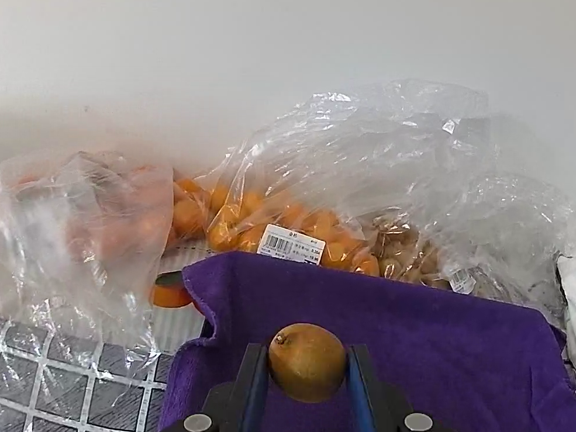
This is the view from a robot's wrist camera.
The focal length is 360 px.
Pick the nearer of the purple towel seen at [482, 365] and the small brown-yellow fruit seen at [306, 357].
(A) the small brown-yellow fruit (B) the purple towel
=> A
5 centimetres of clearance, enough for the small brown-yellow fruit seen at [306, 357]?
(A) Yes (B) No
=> A
